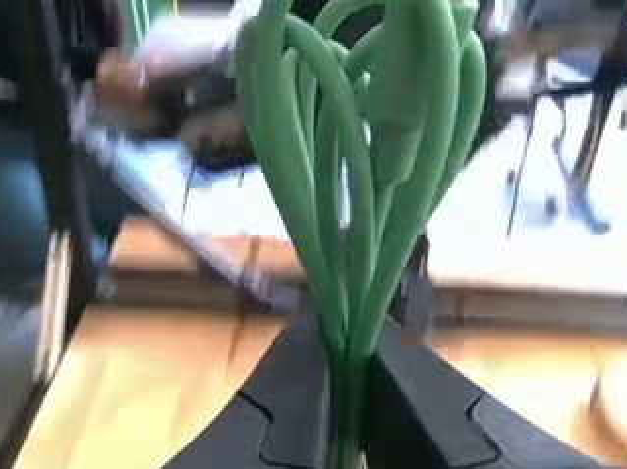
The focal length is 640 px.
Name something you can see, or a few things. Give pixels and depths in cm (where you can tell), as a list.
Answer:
- table (118,389): 67.4 cm
- USB cable (358,108)

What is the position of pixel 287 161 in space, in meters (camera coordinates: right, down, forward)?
(-0.004, -0.011, 0.094)

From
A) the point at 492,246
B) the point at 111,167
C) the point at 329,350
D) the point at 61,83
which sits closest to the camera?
the point at 329,350

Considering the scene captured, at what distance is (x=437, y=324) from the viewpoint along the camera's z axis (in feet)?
2.543

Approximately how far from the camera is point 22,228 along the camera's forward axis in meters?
1.438

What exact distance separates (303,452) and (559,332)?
783 mm

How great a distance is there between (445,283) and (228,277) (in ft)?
0.921

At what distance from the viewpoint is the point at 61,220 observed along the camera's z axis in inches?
27.22

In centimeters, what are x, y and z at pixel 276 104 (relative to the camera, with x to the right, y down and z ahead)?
(-0.6, -1.9, 9.2)

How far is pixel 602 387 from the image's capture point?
66.7 centimetres

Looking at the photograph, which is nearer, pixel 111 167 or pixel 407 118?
pixel 407 118

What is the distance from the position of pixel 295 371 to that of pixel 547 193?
2.679 m

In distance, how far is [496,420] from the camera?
0.069 m

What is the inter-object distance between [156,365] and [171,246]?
21.2 centimetres

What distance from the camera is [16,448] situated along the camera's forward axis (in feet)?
2.001

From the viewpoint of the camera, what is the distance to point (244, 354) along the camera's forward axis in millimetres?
727

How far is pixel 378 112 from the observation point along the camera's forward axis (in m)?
0.095

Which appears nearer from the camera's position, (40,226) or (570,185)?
(40,226)
